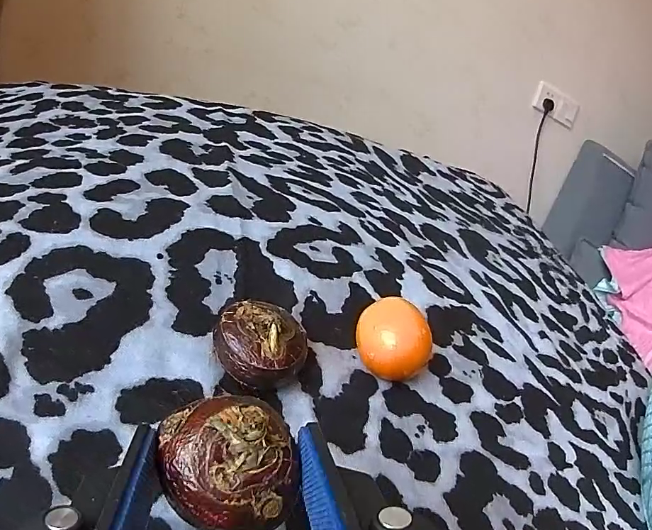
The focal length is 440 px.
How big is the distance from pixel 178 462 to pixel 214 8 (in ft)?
3.478

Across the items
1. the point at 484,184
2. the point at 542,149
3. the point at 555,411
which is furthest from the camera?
the point at 542,149

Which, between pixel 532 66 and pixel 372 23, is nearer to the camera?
pixel 372 23

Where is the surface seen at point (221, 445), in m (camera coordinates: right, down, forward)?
(-0.025, 0.045, 0.100)

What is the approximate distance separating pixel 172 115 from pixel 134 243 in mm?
211

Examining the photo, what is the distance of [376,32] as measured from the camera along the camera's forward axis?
0.989 m

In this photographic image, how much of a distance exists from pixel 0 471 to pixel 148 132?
292 mm

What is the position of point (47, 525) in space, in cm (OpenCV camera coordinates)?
(-5.0, 4.9, 5.9)

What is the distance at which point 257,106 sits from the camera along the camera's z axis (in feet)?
3.423

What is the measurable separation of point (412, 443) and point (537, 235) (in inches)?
15.48

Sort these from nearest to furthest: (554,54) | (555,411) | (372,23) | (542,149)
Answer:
(555,411), (372,23), (554,54), (542,149)

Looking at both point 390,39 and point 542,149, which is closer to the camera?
point 390,39

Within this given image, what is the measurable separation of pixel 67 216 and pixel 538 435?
0.293 m

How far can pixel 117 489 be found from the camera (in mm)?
76

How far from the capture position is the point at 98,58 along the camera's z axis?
2.944 feet

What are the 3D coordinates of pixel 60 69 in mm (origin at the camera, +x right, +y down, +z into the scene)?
(-633, -529, 885)

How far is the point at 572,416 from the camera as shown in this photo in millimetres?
245

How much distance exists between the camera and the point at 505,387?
9.39 inches

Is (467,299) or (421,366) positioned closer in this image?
(421,366)

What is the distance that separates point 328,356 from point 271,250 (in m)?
0.073

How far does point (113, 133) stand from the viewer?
31.2cm

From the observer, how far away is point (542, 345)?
11.57 inches

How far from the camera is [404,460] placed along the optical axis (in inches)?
6.91
